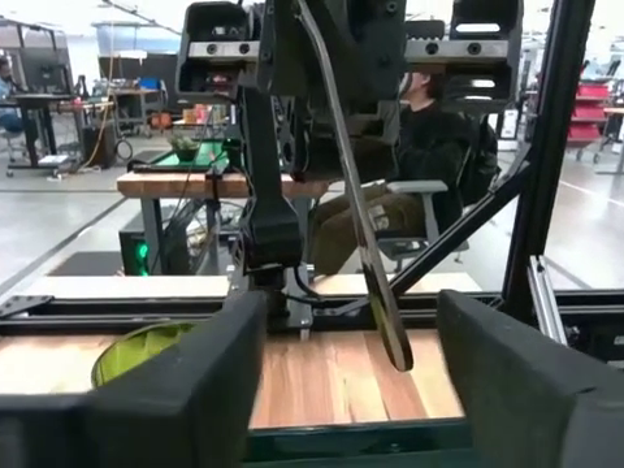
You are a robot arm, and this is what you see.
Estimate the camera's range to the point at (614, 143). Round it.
18 ft

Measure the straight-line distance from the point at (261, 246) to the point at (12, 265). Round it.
9 ft

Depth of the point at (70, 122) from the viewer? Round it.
17 ft

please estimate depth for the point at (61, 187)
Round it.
15 ft

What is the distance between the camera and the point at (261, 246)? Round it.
2 ft

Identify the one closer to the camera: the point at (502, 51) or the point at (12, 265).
The point at (502, 51)

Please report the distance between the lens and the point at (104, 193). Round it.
14 ft

